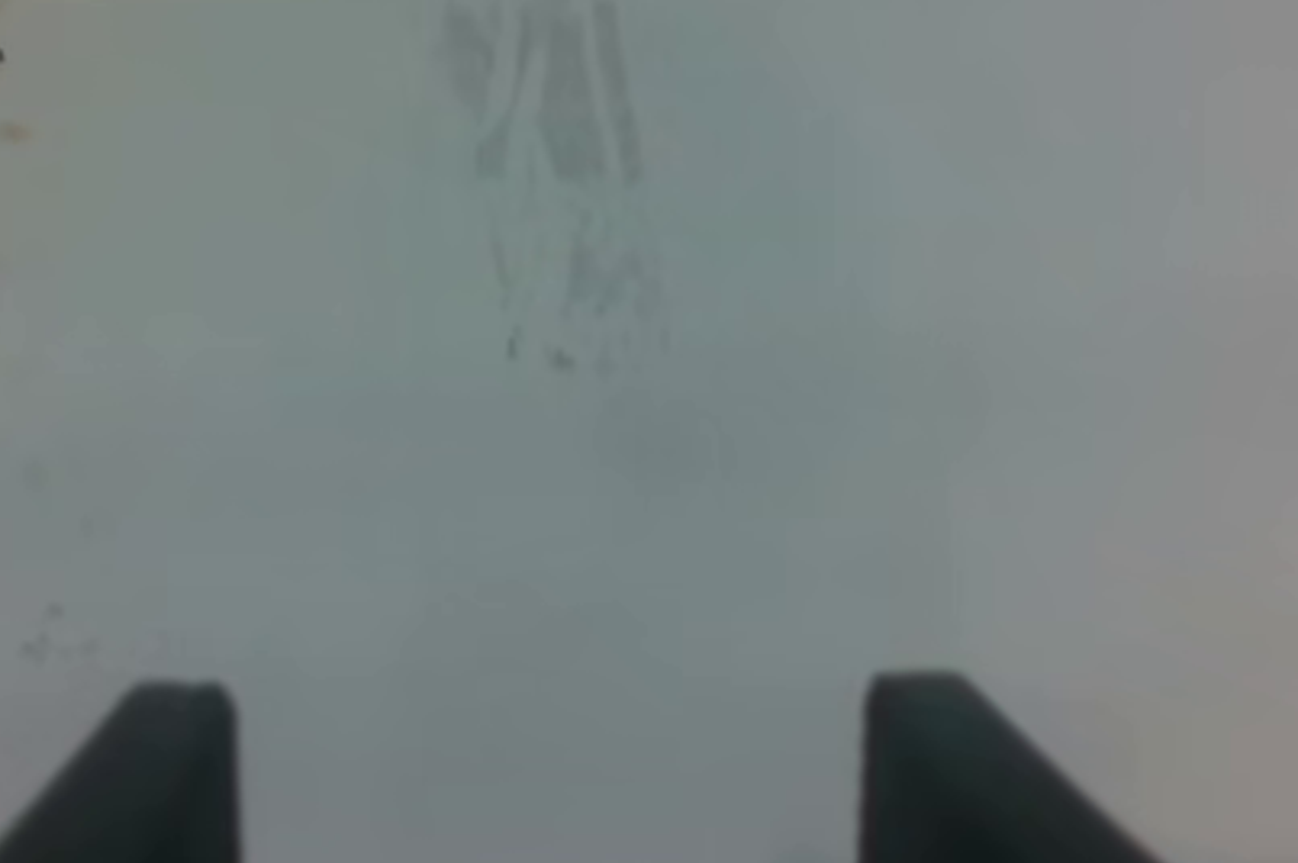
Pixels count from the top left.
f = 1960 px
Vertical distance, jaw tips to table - 25 cm
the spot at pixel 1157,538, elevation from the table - 0 cm
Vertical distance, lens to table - 36 cm
